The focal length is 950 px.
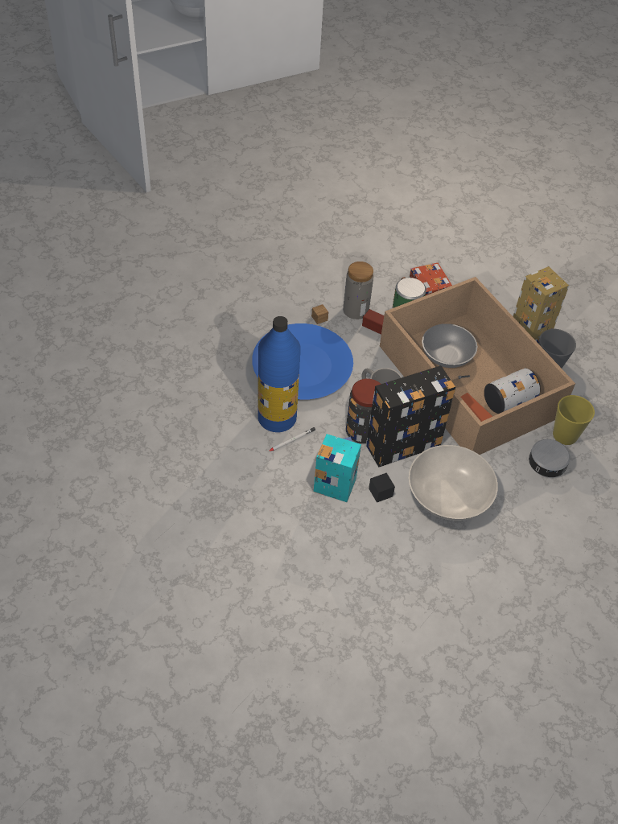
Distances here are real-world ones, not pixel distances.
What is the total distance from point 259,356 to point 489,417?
0.545 meters

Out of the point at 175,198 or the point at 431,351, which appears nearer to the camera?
the point at 431,351

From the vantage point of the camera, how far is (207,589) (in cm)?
188.5

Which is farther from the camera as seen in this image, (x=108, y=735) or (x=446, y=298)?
(x=446, y=298)

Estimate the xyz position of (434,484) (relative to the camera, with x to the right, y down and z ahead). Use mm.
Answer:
(272, 157, 2062)

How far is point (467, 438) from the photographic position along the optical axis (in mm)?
2087

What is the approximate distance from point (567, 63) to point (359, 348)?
1485mm

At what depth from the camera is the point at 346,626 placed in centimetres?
185.0

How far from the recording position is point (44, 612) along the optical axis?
183.8 cm

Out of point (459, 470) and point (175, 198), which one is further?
point (175, 198)

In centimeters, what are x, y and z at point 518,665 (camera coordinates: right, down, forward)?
(39.9, 48.2, 181.6)

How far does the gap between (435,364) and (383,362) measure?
0.411 feet

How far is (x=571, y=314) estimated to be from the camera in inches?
95.00

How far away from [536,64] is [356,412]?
169.7 cm

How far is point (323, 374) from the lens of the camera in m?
2.244

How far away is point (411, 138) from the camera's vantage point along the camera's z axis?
284.3cm

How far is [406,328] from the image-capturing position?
230.2 centimetres
